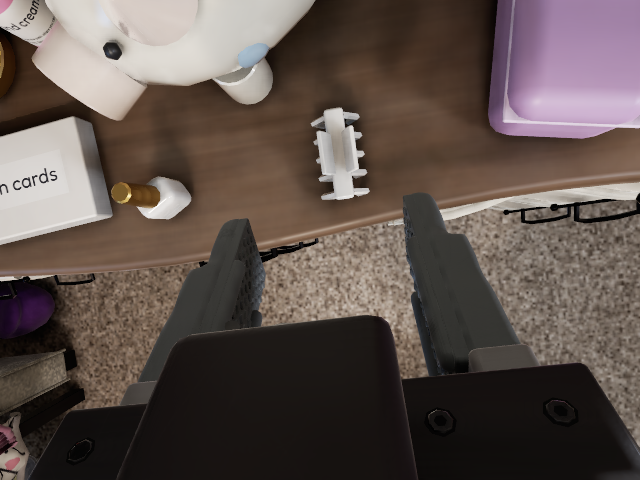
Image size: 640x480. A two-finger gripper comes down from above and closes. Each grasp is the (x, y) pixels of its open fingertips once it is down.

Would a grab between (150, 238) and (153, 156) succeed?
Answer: Yes

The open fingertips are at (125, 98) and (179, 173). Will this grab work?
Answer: No

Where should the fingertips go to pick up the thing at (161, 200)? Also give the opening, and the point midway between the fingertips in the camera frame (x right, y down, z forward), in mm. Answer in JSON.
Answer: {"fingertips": [[132, 222], [172, 171]], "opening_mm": 41, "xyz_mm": [-104, -27, 255]}

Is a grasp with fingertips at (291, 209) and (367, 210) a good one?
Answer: No

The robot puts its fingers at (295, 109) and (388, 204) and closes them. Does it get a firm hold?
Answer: Yes

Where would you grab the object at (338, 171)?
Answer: [[302, 165], [381, 152]]

